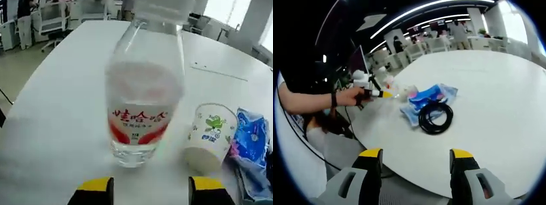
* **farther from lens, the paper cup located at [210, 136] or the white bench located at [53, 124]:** the white bench
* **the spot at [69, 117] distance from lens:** 206 millimetres
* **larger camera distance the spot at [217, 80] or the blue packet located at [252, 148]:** the spot at [217, 80]
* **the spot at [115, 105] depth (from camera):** 86 millimetres
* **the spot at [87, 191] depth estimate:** 78 millimetres
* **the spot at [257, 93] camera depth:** 383 millimetres
